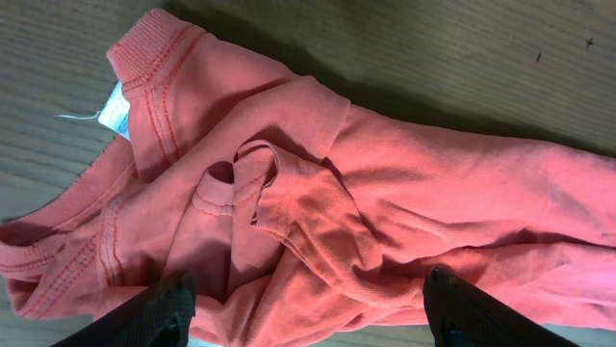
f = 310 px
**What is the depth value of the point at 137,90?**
About 14.5cm.

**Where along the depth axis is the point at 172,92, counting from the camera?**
About 14.8cm.

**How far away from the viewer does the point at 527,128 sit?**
About 21.6cm.

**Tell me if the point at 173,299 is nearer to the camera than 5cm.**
No.

